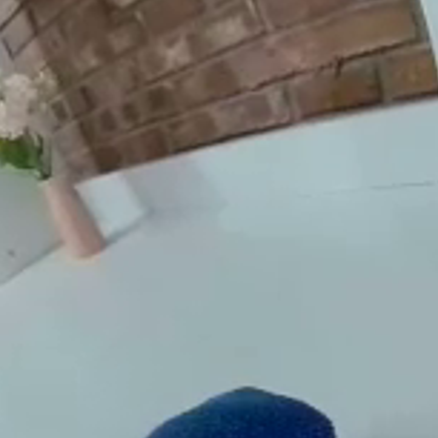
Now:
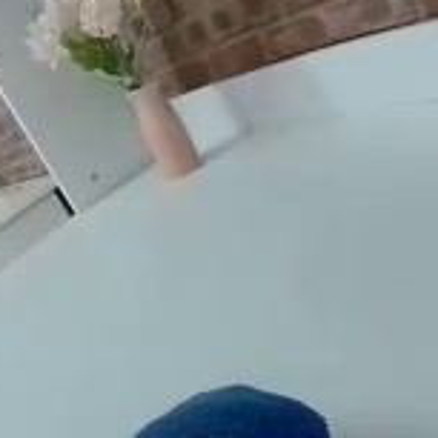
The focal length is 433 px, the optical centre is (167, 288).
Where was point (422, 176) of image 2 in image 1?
[271, 273]
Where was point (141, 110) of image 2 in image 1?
[51, 197]
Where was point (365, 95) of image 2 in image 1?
[245, 188]
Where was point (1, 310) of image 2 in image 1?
out of view
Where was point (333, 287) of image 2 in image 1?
[179, 377]
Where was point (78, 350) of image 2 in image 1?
out of view
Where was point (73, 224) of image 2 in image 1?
out of view
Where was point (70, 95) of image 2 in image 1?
out of view
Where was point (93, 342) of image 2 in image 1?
out of view
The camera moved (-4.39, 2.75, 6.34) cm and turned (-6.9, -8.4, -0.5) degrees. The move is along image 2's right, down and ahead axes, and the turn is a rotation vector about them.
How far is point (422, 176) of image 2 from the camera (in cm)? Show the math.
In image 1: (271, 273)
Lens distortion: too large to triangulate
Depth ≈ 29.5 cm
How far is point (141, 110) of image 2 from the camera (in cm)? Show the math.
In image 1: (51, 197)
Lens distortion: too large to triangulate
Depth ≈ 54.6 cm
